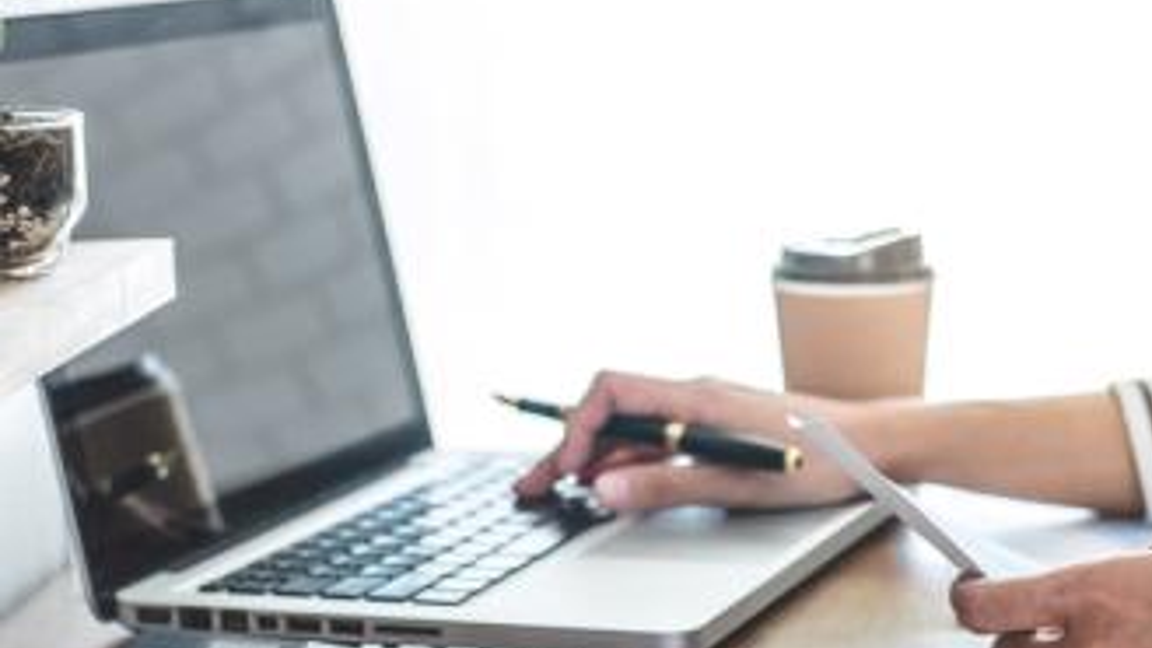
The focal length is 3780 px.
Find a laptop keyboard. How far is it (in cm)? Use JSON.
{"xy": [421, 544], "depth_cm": 142.6}
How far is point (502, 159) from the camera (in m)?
1.82
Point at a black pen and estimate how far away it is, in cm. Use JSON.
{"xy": [677, 436], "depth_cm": 148.7}
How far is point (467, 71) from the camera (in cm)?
180.5
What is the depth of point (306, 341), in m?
1.50
